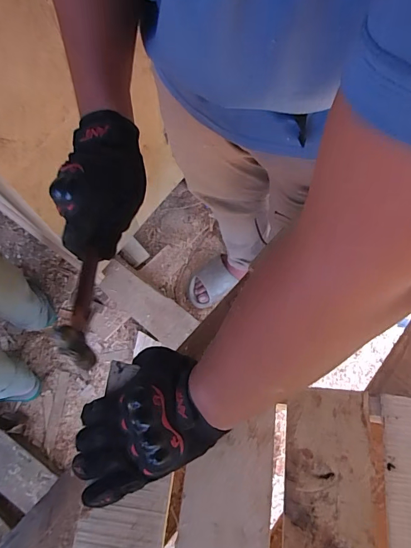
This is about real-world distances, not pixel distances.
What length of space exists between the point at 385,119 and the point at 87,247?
0.301 m

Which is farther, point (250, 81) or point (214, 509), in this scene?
point (214, 509)

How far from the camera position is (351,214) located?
194 millimetres

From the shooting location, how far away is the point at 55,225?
822 millimetres

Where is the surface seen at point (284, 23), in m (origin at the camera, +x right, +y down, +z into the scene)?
(0.049, -0.156, 0.238)

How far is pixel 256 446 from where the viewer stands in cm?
40.7

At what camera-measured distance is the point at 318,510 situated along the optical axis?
1.267 ft

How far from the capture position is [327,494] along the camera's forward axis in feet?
1.282

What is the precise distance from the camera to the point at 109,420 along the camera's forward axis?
0.397 metres

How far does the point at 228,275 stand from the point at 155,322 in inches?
10.80

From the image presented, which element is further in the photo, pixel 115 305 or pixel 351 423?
pixel 115 305

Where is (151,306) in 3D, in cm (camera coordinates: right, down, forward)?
(-16.7, 10.1, 118.5)

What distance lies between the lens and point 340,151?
0.596 ft

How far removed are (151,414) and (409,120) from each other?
0.338 meters

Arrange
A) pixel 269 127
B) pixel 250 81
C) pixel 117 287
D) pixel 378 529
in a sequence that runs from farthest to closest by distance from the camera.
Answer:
pixel 117 287, pixel 269 127, pixel 378 529, pixel 250 81

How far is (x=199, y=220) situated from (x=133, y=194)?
37.87 inches

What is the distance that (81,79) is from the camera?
1.351ft

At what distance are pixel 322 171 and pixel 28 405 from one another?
1257 mm

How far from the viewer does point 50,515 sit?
49.4cm

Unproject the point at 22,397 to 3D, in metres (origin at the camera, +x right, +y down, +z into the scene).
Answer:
(-0.557, 0.377, 1.164)

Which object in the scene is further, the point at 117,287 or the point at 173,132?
the point at 117,287

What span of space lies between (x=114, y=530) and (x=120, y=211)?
0.323m

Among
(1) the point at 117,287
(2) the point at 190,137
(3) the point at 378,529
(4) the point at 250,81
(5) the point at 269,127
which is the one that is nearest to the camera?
(4) the point at 250,81
